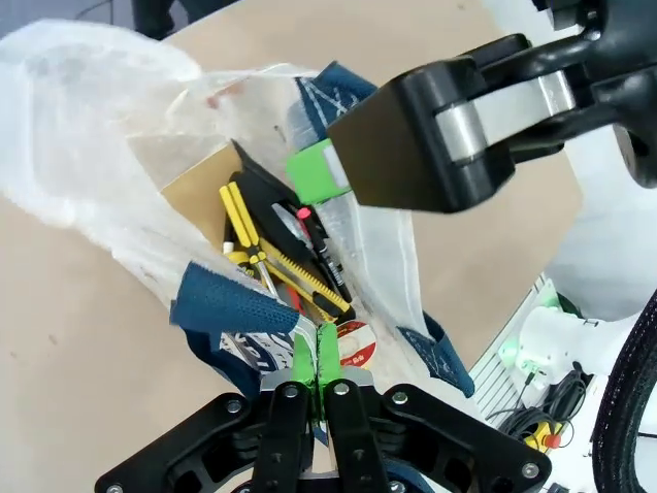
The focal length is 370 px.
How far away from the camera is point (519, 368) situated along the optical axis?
709 millimetres

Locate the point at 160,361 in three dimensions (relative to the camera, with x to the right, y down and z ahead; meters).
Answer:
(-0.182, 0.122, 0.359)

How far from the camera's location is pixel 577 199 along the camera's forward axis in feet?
2.015

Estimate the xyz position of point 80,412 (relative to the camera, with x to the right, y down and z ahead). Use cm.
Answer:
(-27.9, 18.1, 32.1)

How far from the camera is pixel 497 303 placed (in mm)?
525

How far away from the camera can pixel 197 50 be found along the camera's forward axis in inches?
14.75

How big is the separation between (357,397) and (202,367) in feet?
1.061

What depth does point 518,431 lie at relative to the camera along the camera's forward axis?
2.274 ft

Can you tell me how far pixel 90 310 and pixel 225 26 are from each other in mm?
361

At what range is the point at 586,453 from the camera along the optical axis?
0.863 meters

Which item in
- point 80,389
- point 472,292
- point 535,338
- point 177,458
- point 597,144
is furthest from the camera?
point 597,144

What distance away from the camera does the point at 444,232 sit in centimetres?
48.9

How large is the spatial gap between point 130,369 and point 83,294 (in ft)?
0.313

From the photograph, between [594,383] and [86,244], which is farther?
[594,383]

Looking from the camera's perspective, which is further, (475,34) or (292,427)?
(475,34)

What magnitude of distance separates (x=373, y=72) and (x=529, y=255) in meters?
0.378

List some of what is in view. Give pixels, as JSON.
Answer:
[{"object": "flat tan packet", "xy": [198, 185]}]

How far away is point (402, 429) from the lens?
9.8cm
